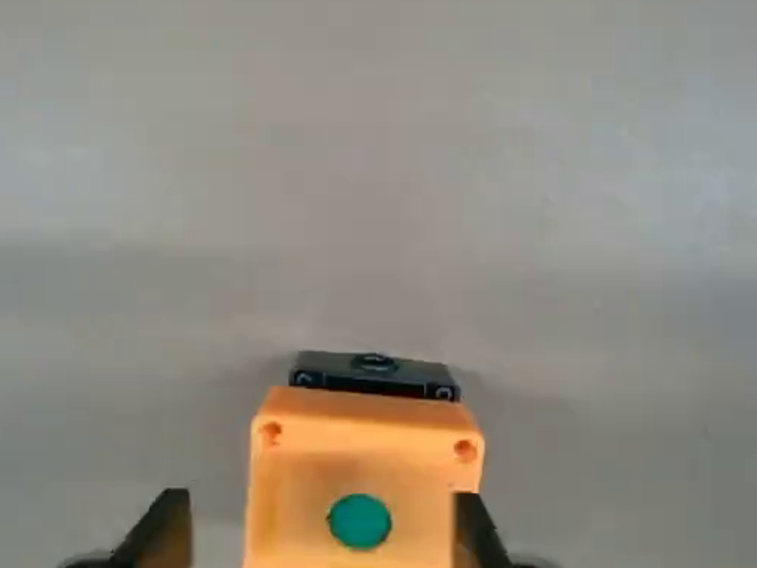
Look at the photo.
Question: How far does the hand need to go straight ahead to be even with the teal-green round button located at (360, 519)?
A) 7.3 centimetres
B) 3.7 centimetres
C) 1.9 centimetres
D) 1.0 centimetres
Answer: B) 3.7 centimetres

